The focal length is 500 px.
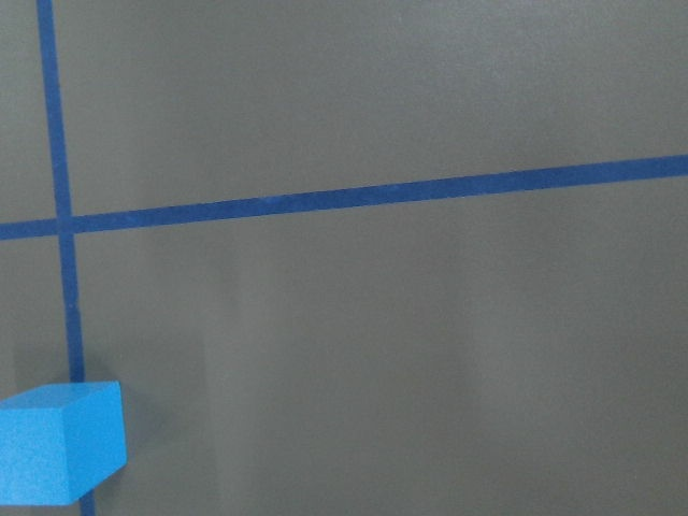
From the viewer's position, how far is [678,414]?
243 millimetres

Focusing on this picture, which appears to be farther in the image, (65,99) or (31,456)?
(65,99)

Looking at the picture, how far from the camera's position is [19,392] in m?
0.300

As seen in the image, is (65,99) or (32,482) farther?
(65,99)

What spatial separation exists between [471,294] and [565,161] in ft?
0.267

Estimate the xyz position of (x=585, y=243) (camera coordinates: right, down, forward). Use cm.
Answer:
(12.1, -0.6, 24.8)

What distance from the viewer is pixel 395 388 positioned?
265mm

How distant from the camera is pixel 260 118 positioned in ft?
0.895

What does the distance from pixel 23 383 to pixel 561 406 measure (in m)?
0.309

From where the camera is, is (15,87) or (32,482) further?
(15,87)

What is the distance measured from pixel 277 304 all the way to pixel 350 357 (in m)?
0.049

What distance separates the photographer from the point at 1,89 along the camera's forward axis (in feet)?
0.976

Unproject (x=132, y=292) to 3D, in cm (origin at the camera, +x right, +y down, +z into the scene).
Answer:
(-12.2, 2.1, 28.7)

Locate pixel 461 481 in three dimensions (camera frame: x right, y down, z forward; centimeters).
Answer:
(6.2, 11.8, 26.0)

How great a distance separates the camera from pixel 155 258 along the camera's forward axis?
0.284 meters

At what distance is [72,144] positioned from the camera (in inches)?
11.46

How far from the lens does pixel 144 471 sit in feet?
0.946

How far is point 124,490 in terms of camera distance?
0.291 m

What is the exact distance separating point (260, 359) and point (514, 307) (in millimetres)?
139

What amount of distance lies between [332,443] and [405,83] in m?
0.197

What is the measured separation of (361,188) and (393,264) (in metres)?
0.044
